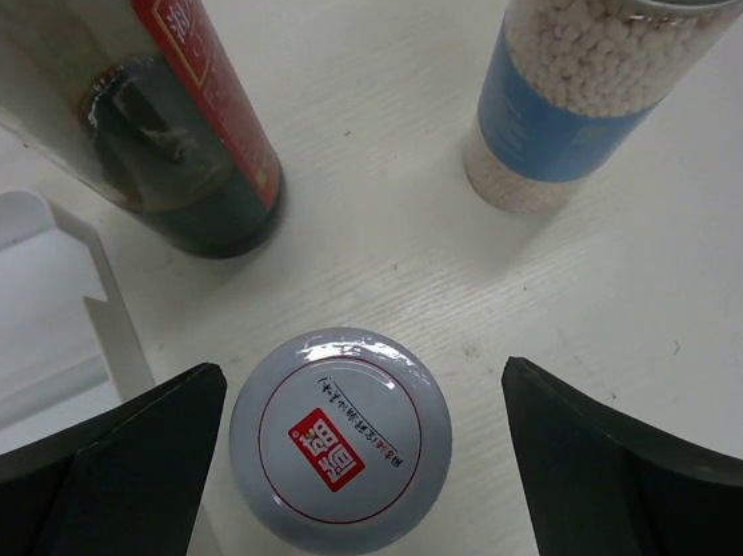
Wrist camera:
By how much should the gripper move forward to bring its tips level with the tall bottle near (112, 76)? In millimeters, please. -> 39 mm from the fingertips.
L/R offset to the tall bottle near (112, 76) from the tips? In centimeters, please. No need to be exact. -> I'd say 6 cm left.
